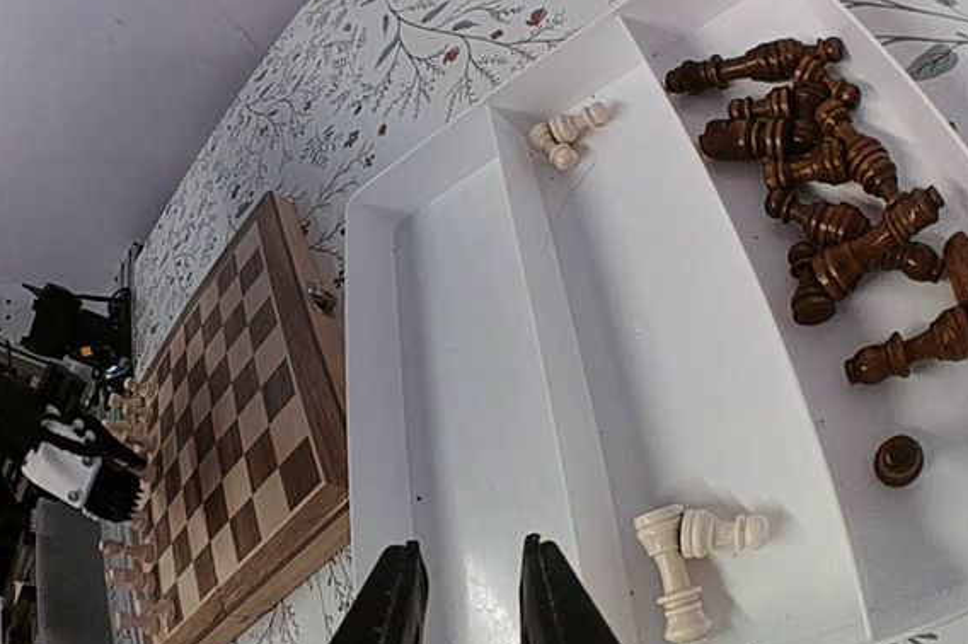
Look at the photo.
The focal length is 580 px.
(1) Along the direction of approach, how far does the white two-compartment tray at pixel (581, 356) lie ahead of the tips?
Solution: The white two-compartment tray at pixel (581, 356): 5.2 inches.
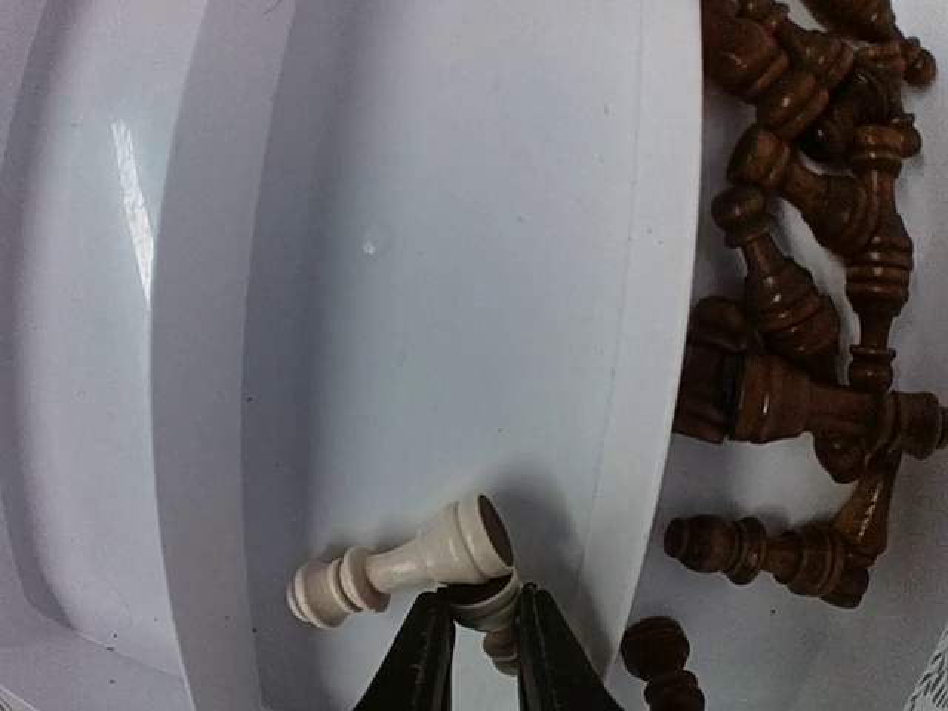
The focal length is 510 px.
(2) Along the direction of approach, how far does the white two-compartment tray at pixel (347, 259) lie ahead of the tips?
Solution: The white two-compartment tray at pixel (347, 259): 1.3 inches.
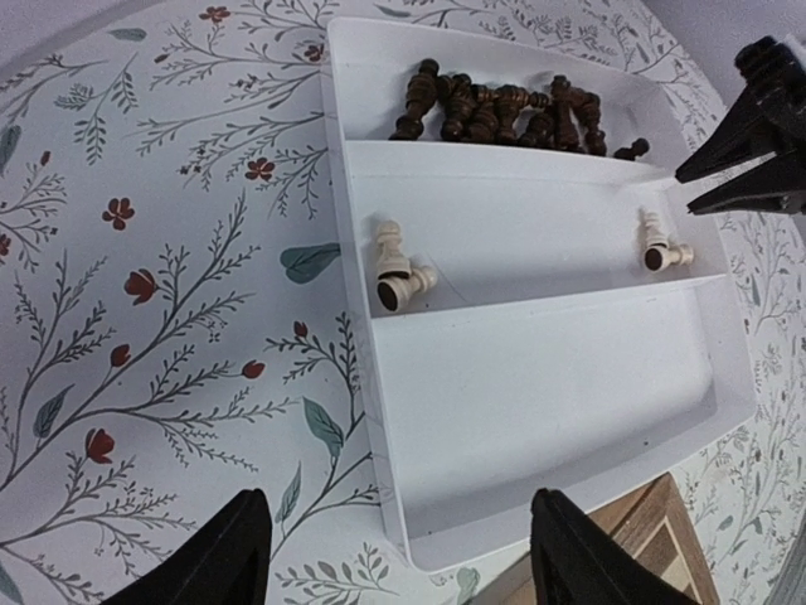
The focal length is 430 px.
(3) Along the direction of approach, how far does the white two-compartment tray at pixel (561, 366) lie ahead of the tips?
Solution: The white two-compartment tray at pixel (561, 366): 4.7 inches.
